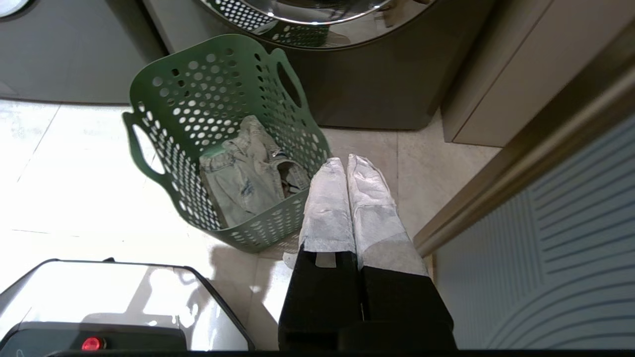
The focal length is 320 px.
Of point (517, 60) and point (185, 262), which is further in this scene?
point (185, 262)

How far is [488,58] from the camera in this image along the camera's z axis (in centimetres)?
67.6

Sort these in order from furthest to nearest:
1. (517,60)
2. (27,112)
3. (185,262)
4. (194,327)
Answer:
1. (27,112)
2. (185,262)
3. (517,60)
4. (194,327)

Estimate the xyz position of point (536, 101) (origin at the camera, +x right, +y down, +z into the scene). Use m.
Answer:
(0.487, -0.171, 0.720)

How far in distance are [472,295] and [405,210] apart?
0.378m

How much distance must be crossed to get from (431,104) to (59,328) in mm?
847

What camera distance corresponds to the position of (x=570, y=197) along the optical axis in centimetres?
30.0

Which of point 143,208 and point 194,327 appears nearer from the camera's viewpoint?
point 194,327

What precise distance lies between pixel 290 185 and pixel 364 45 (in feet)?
1.173

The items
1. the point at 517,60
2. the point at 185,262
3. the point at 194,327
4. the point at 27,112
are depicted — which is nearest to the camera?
the point at 194,327

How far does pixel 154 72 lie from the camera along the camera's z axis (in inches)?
25.06

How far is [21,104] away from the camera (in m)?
0.939

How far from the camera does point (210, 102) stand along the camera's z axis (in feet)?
2.509

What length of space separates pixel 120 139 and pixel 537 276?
1.004 m

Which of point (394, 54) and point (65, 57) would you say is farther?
point (65, 57)

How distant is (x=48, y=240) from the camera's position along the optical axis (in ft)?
2.544

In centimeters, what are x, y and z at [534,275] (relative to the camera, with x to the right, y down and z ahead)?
(23.3, 10.6, 34.7)

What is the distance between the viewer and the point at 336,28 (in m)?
0.584

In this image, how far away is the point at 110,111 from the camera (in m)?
0.940

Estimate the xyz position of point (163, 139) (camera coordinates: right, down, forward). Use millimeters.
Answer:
(-331, -81, 677)

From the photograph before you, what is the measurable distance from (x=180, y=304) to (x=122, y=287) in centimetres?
9.7

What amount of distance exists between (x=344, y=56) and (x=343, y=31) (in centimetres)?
7.0

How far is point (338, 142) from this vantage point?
910mm
